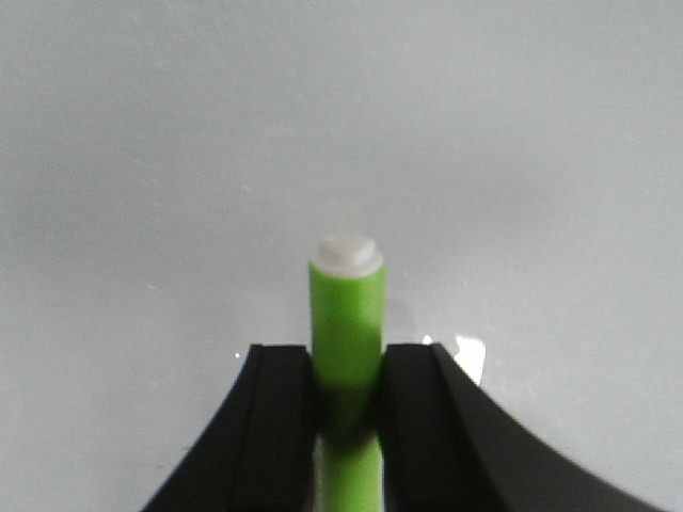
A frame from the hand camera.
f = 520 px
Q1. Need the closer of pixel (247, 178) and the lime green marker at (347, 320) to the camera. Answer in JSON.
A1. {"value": "lime green marker at (347, 320)"}

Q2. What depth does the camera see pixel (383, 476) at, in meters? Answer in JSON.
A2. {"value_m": 0.098}

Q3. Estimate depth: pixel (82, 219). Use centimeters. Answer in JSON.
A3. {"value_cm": 15.2}

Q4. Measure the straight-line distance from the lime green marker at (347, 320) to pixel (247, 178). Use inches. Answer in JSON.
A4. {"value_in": 2.7}

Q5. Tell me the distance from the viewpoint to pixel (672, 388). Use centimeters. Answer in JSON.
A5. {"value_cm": 16.4}

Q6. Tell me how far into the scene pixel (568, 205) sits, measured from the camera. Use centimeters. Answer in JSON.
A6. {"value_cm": 15.3}

